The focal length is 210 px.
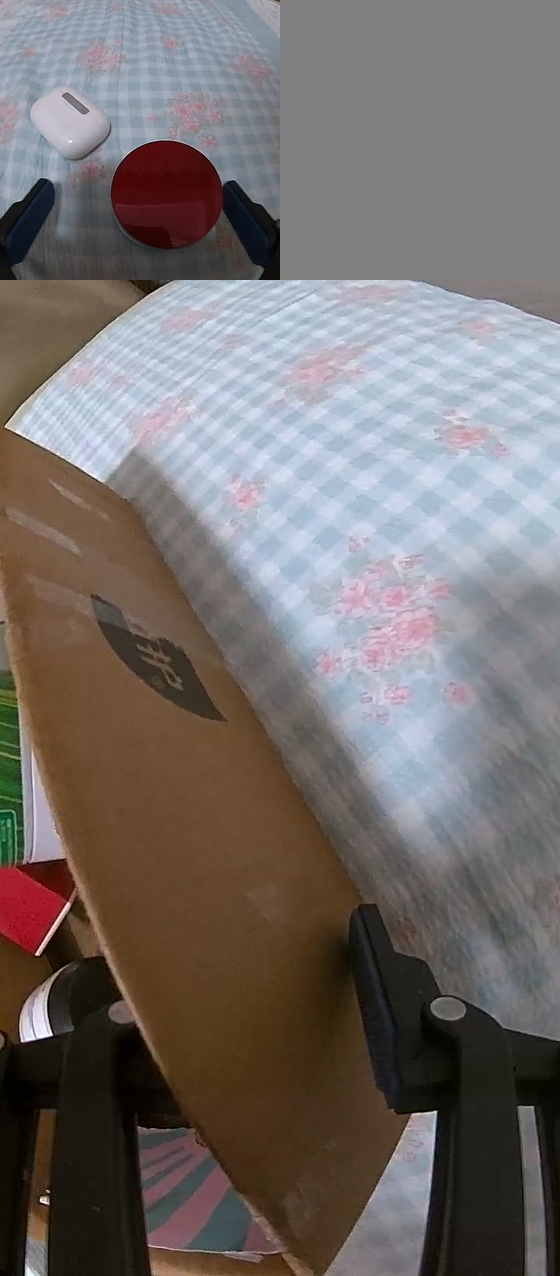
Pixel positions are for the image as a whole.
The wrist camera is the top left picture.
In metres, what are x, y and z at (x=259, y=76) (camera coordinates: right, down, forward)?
(0.136, -0.070, 0.196)

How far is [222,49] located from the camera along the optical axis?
0.22m

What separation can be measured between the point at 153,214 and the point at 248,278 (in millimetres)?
88

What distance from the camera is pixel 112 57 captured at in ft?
0.64

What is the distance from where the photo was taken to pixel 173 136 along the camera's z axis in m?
0.15

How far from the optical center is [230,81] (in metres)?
0.19

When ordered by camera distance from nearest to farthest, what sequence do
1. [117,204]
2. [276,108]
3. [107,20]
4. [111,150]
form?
[117,204]
[111,150]
[276,108]
[107,20]

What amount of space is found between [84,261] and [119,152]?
0.250 feet

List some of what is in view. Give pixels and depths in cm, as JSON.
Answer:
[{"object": "red lid", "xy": [166, 194], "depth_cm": 9.3}, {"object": "white earbud case", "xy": [70, 127], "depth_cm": 13.1}]

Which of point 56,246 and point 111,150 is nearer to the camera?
point 56,246

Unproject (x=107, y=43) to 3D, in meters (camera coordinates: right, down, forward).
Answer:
(-0.036, -0.106, 0.206)

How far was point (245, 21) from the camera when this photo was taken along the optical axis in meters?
0.27

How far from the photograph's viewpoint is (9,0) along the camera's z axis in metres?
0.29

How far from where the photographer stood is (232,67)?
19.9cm

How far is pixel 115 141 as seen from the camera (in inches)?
5.71

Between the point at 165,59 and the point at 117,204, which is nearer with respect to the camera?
the point at 117,204

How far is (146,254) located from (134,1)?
33.1cm

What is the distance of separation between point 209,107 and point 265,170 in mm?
71
